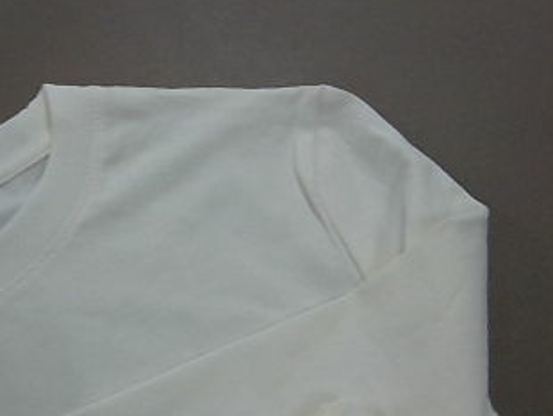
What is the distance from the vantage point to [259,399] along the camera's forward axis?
0.34 metres

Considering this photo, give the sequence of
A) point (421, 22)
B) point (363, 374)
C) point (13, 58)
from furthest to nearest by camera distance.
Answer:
point (421, 22) → point (13, 58) → point (363, 374)

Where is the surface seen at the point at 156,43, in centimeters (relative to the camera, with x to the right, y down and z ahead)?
(-6.2, -8.5, 42.1)

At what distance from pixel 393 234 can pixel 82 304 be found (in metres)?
0.14

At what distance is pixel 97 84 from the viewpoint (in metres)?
0.41

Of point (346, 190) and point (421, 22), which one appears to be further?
point (421, 22)

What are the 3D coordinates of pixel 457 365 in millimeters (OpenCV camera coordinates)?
(76, 66, 360)

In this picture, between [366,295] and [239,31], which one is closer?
[366,295]

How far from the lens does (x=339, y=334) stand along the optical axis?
361 mm

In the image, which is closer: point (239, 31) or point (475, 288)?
point (475, 288)

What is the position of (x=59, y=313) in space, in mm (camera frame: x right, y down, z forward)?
(-93, 45, 352)

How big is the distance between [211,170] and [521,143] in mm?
153

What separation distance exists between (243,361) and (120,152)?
0.378 ft

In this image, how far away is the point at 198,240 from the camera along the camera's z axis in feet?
1.23

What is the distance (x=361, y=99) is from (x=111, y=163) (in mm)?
129

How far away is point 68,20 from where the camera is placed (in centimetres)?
42.2

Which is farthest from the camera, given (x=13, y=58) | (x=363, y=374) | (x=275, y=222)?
(x=13, y=58)

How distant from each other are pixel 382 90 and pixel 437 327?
125 millimetres

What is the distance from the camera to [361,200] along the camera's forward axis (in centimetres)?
39.1

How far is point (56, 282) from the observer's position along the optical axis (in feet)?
1.18

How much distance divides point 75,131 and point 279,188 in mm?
101

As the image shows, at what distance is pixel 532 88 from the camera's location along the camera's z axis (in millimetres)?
430

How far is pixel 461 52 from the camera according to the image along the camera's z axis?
17.16 inches
